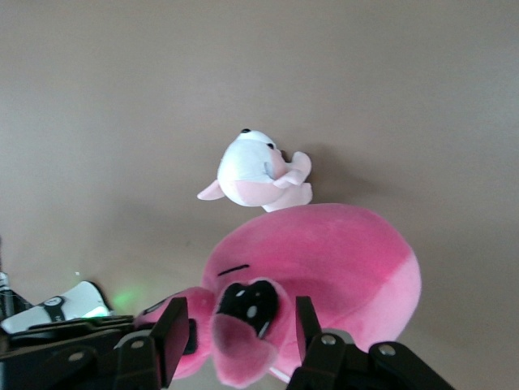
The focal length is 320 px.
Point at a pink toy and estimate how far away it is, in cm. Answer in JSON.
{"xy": [334, 253], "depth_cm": 19.0}
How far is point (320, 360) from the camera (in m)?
0.102
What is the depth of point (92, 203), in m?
0.925
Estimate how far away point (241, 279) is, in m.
0.199
